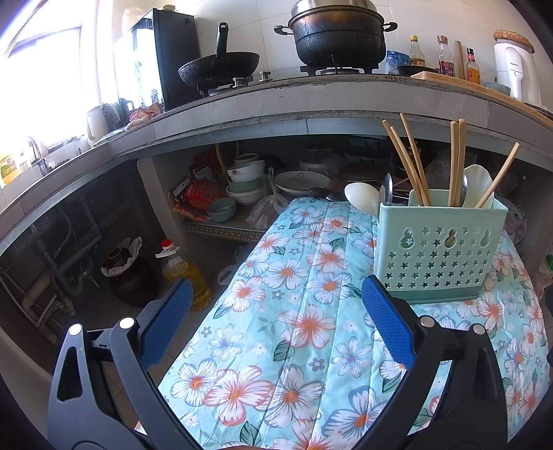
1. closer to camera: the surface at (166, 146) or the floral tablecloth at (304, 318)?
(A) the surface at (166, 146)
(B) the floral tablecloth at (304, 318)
B
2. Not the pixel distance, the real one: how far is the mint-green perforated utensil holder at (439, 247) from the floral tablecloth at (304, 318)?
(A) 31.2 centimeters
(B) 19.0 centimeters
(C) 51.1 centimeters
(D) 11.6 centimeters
B
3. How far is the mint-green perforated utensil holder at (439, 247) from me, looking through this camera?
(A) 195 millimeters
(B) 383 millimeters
A
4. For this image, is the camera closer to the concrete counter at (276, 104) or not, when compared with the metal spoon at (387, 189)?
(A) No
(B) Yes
A
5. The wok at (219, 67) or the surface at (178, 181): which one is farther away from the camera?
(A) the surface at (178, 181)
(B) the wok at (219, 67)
A
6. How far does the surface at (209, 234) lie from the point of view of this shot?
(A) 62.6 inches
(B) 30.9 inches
B
